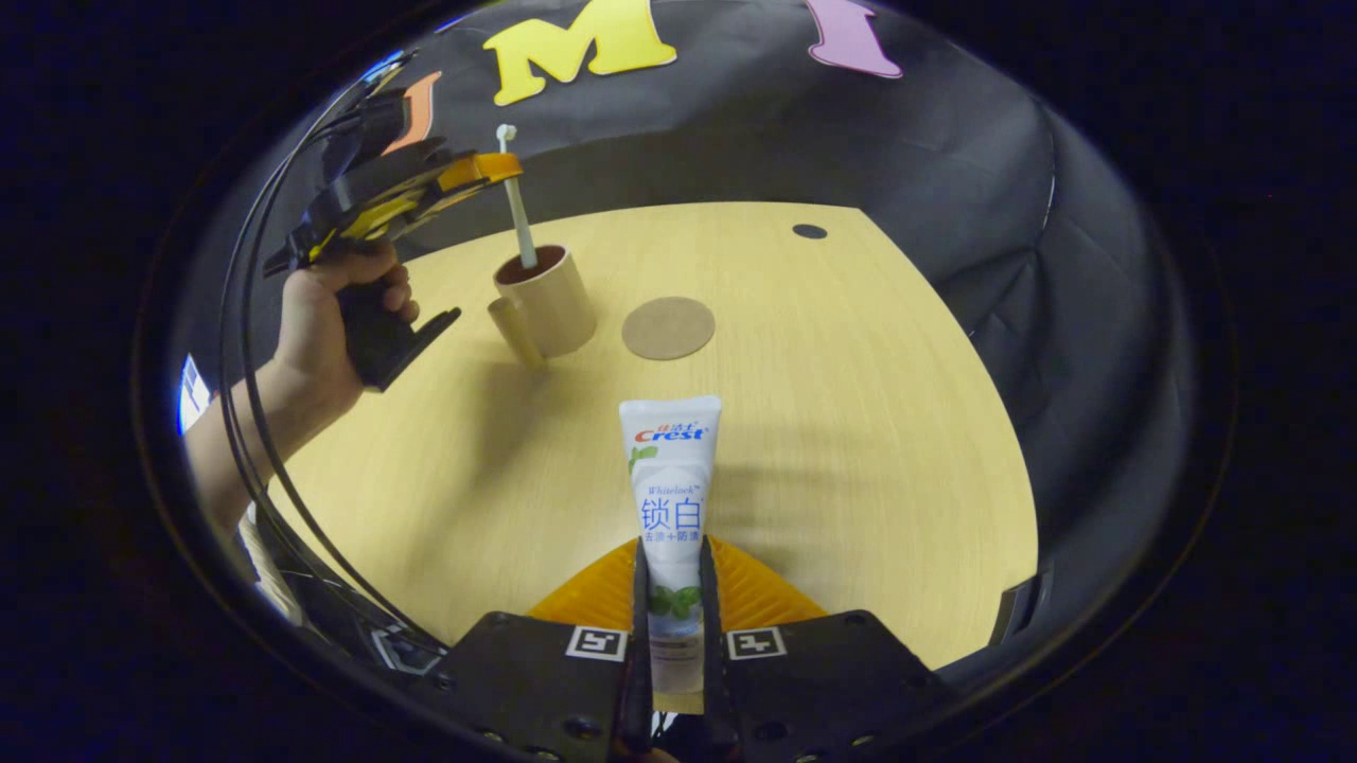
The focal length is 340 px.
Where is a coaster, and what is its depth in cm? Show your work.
Position in the image: (668, 327)
Endpoints: (622, 328), (715, 328)
Size in the image = 715 - 622 = 93 px
Physical size ~ 9.3 cm
Distance = focal length * physical size / size in the image = 340 * 9.3 / 93 = 34.0 cm
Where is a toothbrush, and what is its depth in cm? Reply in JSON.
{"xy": [518, 217], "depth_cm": 23.0}
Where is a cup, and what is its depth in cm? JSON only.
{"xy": [543, 301], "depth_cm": 27.5}
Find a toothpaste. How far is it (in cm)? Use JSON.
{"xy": [669, 476], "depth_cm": 13.6}
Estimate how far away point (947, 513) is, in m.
0.190
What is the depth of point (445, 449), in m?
0.266
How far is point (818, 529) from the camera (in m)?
0.203
